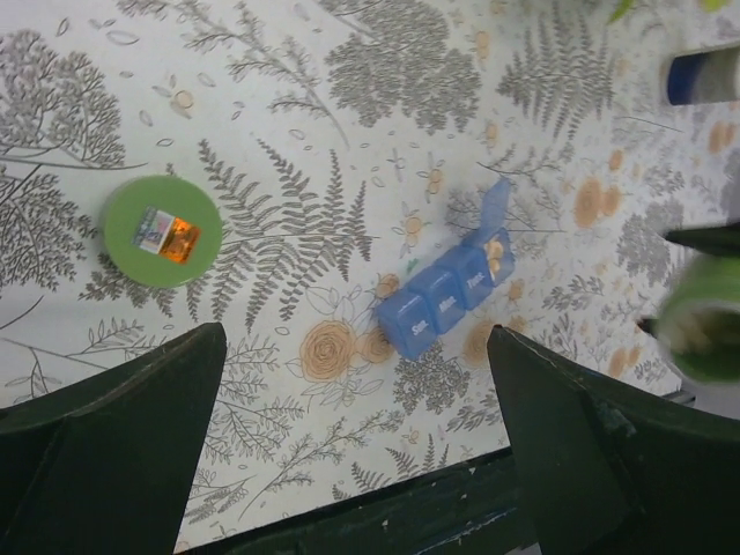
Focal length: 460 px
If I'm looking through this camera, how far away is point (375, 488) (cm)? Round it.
The depth is 33 cm.
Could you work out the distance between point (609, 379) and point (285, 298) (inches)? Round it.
Roughly 7 in.
